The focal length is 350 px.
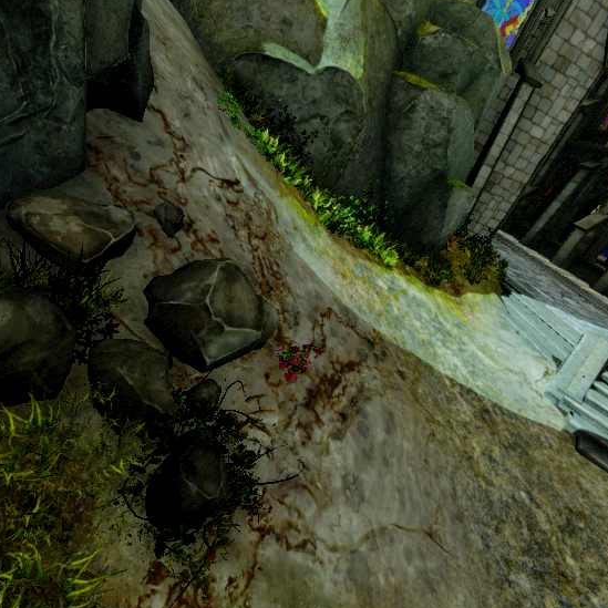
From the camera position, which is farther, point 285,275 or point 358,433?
point 285,275

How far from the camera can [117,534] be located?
2545 mm

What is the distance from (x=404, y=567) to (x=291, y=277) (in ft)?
11.9

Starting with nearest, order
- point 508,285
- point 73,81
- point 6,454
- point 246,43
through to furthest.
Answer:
1. point 6,454
2. point 73,81
3. point 246,43
4. point 508,285

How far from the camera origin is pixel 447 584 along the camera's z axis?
3.86 m

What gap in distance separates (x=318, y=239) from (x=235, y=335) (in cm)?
345

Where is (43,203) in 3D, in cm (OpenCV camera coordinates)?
(-228, -89, 316)

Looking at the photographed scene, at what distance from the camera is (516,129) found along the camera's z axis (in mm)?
13454

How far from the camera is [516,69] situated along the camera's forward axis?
1241 cm

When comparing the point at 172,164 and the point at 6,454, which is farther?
the point at 172,164

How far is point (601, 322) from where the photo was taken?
1145cm

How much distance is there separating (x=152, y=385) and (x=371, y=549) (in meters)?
2.72

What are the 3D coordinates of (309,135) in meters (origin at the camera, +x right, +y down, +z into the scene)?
(0.14, -3.88, 8.05)

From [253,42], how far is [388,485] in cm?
823

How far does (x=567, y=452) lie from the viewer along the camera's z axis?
6319 mm

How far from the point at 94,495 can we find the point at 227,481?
2.99ft

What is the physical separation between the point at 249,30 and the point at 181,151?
436 centimetres

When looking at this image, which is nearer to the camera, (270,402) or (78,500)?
(78,500)

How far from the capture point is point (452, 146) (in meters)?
9.34

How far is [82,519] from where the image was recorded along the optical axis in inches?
97.2

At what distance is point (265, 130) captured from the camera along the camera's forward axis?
690cm

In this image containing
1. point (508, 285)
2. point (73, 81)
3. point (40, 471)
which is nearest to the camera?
point (40, 471)

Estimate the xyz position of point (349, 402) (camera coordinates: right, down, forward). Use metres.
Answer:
(0.59, 1.27, 4.61)
